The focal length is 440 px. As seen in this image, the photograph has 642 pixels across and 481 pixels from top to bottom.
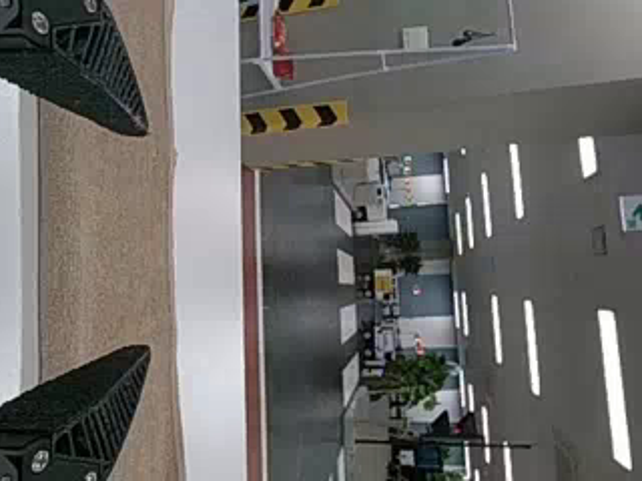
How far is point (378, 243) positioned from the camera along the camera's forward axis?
30.117ft

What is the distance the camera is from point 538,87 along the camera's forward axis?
6.651 ft

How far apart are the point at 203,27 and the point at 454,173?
28.787ft

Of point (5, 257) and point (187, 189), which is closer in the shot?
point (5, 257)

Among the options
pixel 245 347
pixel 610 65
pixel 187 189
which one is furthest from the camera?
pixel 245 347

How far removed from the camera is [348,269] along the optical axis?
780.2cm

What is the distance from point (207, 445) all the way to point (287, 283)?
3.52 metres

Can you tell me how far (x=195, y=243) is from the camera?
1.686 ft

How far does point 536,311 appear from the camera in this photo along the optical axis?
18.946 ft

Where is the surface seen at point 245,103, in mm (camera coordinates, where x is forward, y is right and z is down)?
(2303, -399, -729)

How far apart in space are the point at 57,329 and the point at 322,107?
2090 millimetres

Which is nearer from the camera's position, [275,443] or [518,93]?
[518,93]

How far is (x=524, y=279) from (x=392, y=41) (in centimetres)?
506.5

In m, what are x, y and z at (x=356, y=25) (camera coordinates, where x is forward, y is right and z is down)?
(2.258, 0.182, -1.125)

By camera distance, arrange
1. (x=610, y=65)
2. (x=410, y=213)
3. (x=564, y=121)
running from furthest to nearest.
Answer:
(x=410, y=213), (x=564, y=121), (x=610, y=65)

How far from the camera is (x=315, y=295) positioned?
5127 mm

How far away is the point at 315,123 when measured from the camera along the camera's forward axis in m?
2.27

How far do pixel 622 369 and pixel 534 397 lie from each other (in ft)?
9.43

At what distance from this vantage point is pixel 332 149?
8.913 ft

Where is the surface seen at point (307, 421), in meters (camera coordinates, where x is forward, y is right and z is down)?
(4.380, -0.132, 1.828)

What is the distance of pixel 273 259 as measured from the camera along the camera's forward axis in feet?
12.02

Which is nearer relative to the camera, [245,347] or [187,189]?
[187,189]

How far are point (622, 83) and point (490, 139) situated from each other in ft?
2.49
